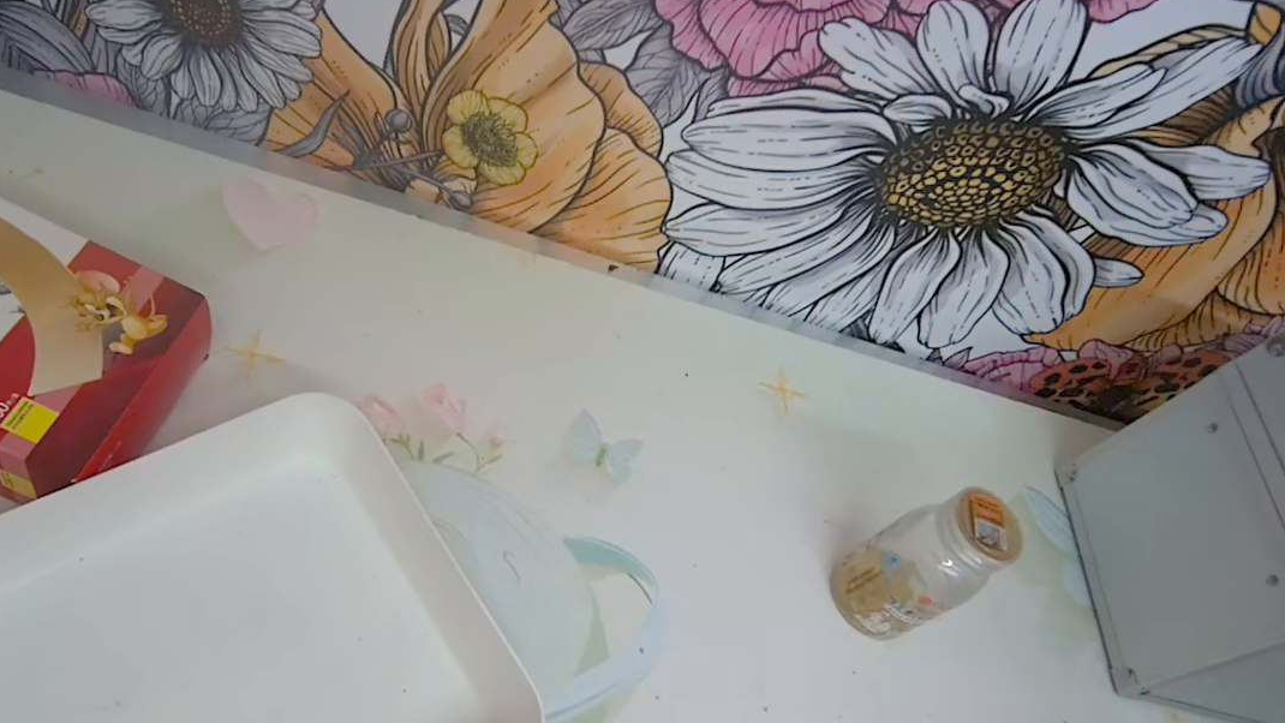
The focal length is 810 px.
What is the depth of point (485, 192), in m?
0.531
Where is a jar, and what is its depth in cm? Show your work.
Location: (930, 559)
Edge pixels: (841, 613), (1009, 512)
Size in pixels = √((1009 - 841)² + (613 - 512)²) = 196 px
Actual size ≈ 10.2 cm
Depth = focal length · actual size / size in pixels = 810 · 10.2 / 196 = 42.2 cm
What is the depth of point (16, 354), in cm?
33.2
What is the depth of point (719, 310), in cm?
57.6
